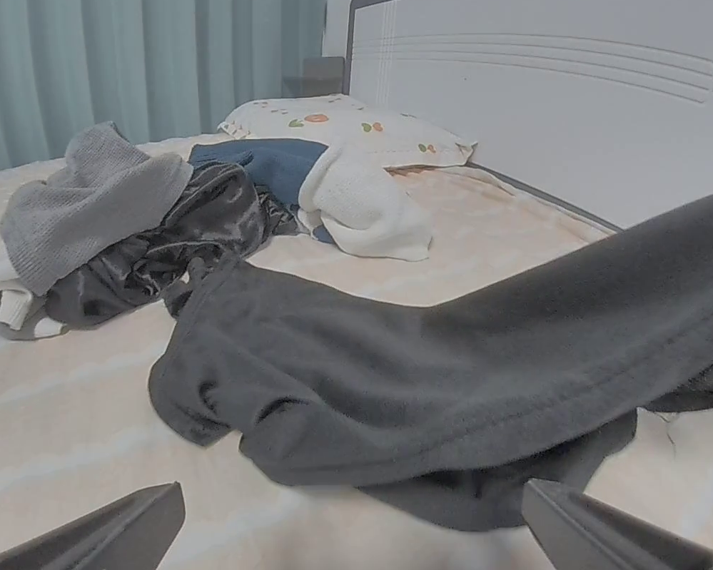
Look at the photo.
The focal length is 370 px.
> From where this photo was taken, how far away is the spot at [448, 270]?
402mm.
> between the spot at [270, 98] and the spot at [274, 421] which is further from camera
The spot at [270, 98].
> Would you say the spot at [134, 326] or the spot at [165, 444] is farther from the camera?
The spot at [134, 326].
